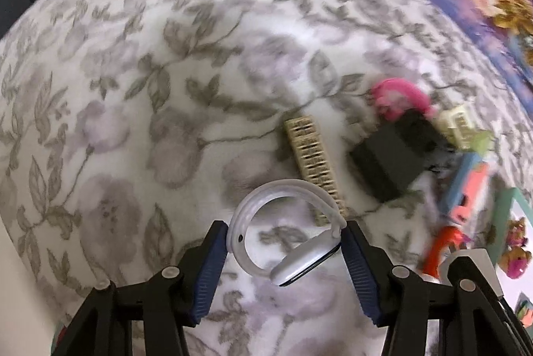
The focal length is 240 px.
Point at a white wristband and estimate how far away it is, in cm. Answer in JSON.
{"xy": [303, 263], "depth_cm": 10.8}
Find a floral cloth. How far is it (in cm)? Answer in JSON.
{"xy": [126, 90], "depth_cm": 17.4}
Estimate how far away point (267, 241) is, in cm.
16.6
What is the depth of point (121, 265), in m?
0.140
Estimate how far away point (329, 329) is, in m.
0.154
